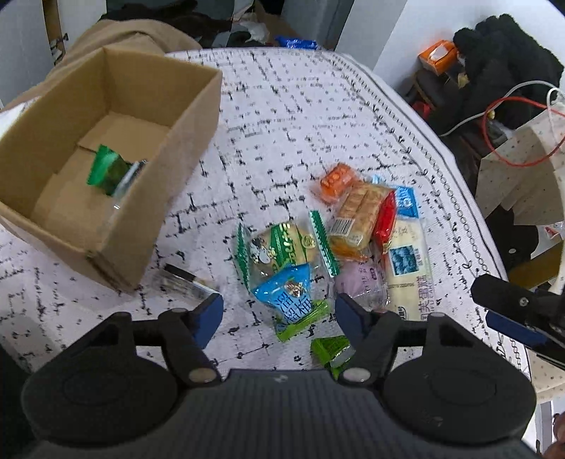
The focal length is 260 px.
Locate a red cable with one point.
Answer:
(484, 126)

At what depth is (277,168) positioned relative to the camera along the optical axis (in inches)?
10.74

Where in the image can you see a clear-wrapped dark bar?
(184, 279)

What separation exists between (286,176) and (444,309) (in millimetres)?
231

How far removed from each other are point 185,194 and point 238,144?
8.6 cm

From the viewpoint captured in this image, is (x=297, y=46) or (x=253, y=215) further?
(x=297, y=46)

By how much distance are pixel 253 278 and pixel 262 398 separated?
0.510ft

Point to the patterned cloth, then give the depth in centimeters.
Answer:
(300, 106), 33.5 centimeters

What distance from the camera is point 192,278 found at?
189 mm

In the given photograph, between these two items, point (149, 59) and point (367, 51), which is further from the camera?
point (367, 51)

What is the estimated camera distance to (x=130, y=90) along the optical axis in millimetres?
229

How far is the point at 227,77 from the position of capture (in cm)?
34.3

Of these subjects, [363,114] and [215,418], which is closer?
[215,418]

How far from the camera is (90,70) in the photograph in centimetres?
18.2

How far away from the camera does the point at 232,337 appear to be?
0.20m

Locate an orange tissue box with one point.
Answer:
[438,57]

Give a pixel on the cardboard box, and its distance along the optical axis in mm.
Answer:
[184, 117], 166 mm

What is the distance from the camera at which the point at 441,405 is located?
0.04 metres

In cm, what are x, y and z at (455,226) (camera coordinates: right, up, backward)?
(23.7, 1.2, -29.7)

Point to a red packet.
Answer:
[385,219]

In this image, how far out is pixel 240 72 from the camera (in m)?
0.35

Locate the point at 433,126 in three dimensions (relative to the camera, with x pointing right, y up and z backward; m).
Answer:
(0.465, 0.327, -0.647)

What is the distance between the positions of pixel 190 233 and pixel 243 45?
4.471 ft
